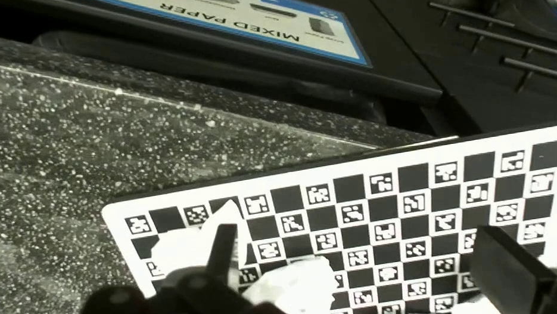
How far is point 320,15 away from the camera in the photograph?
604mm

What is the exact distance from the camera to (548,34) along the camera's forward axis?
0.897 m

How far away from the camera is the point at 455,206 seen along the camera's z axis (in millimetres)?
283

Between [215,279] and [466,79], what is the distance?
47.4 cm

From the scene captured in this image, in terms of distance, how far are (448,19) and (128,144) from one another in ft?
2.422

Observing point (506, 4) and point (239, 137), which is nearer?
point (239, 137)

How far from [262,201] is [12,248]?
18.4cm

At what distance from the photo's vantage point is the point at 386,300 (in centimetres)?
32.7

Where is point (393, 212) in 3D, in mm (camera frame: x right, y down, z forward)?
(75, 36, 285)

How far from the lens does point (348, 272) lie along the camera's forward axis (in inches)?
12.27

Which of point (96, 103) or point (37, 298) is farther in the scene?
point (37, 298)

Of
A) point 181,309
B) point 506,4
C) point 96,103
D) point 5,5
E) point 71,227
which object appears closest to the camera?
point 181,309

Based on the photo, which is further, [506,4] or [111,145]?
[506,4]

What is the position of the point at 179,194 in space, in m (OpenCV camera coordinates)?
(-0.063, 0.024, 0.277)

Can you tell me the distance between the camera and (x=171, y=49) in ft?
1.413

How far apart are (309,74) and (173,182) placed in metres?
0.213

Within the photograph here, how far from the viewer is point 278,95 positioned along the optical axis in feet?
1.503

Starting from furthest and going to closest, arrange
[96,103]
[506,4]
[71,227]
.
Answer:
[506,4]
[71,227]
[96,103]

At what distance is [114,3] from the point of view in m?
0.426

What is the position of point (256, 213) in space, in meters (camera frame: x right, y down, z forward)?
(-0.014, 0.037, 0.283)

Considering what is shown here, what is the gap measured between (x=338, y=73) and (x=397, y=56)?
121 millimetres

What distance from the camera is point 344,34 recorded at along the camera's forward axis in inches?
21.36

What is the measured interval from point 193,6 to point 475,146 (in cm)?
34.4
